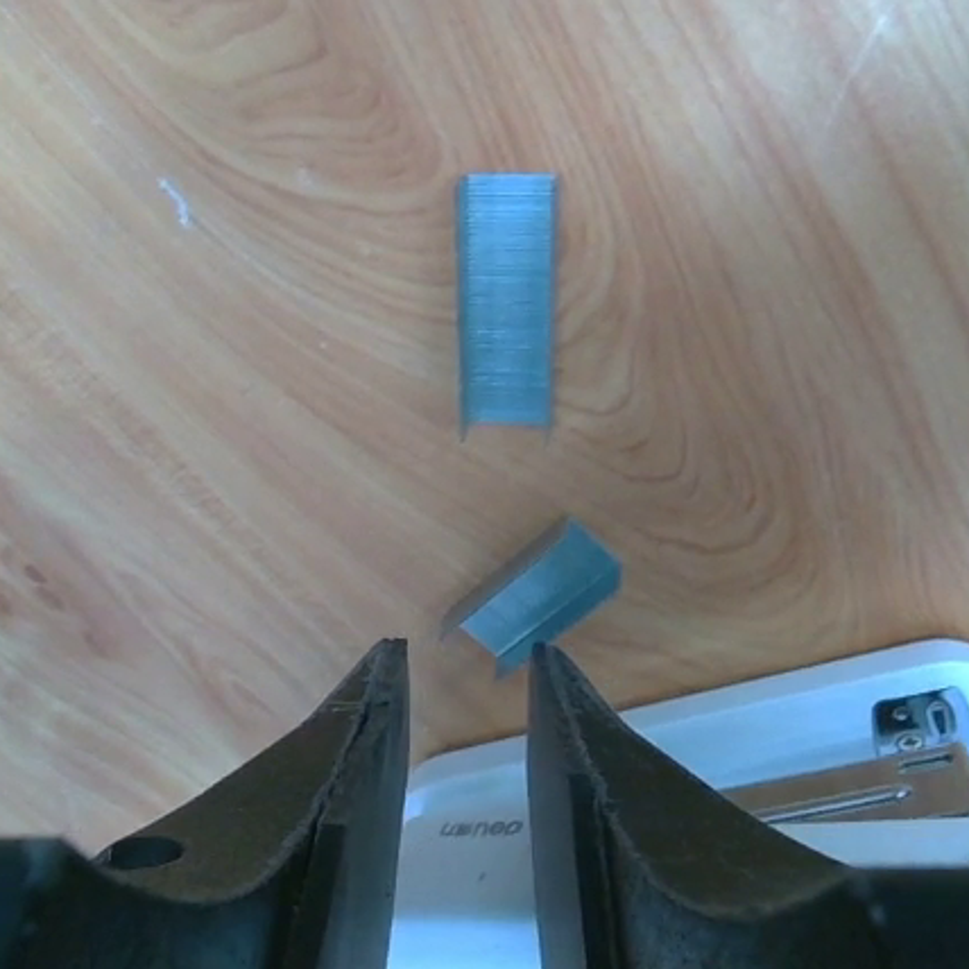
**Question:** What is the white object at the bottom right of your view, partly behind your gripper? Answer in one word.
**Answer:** Stapler

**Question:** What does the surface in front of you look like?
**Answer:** Light brown wood grain

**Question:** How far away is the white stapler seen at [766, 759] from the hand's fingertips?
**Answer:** 5.2 centimetres

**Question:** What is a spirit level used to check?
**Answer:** Whether a surface is level

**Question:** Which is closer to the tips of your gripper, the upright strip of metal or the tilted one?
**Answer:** The tilted one

